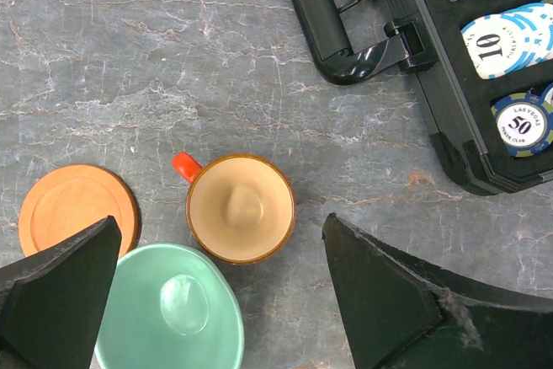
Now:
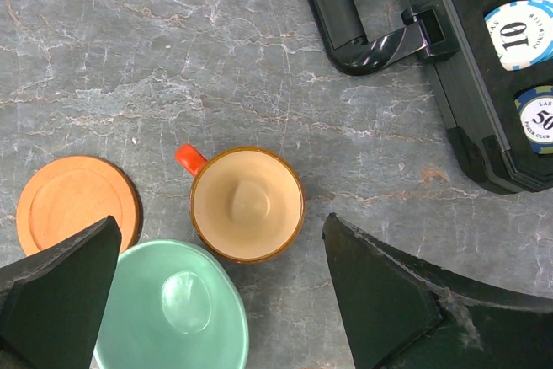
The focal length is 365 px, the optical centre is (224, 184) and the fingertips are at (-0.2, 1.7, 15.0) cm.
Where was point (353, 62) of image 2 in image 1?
[340, 72]
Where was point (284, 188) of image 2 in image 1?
[275, 193]
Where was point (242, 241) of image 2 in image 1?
[237, 244]
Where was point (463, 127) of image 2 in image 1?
[445, 133]
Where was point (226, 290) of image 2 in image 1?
[223, 292]
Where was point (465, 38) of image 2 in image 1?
[443, 49]
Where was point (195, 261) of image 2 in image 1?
[192, 264]
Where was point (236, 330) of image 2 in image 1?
[232, 331]
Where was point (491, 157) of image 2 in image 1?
[470, 161]
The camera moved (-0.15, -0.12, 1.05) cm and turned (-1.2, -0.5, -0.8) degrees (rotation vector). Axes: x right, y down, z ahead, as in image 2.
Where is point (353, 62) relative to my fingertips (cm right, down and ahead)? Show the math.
Same point in image 1: (340, 72)
Lens distortion: small
With the camera's turn undone = (340, 72) rotated by (1.2, 0.5, 0.8) degrees = (346, 65)
Disparity in x = 346 − 353 = -7 px, too small to triangulate
Depth ≈ 23.9 cm
Right of the camera = (x − centre x) × depth ÷ focal length = (353 − 224) × 23.9 ÷ 365 = 8.4 cm
Down from the camera = (y − centre y) × depth ÷ focal length = (62 − 184) × 23.9 ÷ 365 = -8.0 cm
Offset = (right, down, depth) − fingertips = (8.4, -8.0, 23.9) − (-0.2, 1.7, 15.0) = (8.6, -9.7, 8.9) cm
Between the fingers? no
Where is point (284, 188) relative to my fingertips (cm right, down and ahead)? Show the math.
Same point in image 1: (275, 193)
Lens distortion: small
With the camera's turn undone = (275, 193) rotated by (1.2, 0.5, 0.8) degrees = (278, 186)
Disparity in x = 278 − 284 = -6 px, too small to triangulate
Depth ≈ 20.3 cm
Right of the camera = (x − centre x) × depth ÷ focal length = (284 − 224) × 20.3 ÷ 365 = 3.3 cm
Down from the camera = (y − centre y) × depth ÷ focal length = (188 − 184) × 20.3 ÷ 365 = 0.2 cm
Offset = (right, down, depth) − fingertips = (3.3, 0.2, 20.3) − (-0.2, 1.7, 15.0) = (3.5, -1.5, 5.3) cm
Between the fingers? no
